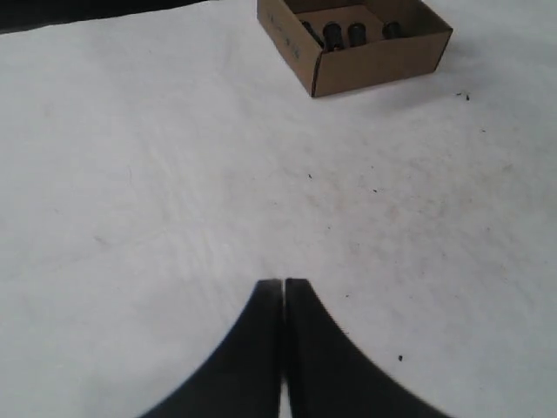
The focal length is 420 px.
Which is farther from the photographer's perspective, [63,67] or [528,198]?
[63,67]

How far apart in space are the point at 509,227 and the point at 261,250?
0.202 meters

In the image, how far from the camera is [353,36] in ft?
1.569

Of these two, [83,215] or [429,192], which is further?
[429,192]

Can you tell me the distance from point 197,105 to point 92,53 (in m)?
0.134

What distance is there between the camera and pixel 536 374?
27.4cm

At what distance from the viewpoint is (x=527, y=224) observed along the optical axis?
0.349 meters

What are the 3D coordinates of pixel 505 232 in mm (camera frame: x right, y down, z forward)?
(185, 31, 342)

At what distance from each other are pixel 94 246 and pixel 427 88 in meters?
0.358

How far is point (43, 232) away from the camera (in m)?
0.307

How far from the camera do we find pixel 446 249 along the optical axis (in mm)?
328

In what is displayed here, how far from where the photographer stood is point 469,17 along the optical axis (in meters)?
0.550

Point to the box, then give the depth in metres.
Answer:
(374, 65), 0.427 metres

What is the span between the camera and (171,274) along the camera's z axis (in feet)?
0.969

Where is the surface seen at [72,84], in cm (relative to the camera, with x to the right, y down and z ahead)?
(-19.1, -10.5, 41.0)

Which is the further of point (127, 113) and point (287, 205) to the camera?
point (127, 113)

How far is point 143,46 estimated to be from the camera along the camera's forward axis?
457mm

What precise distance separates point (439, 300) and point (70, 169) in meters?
0.299
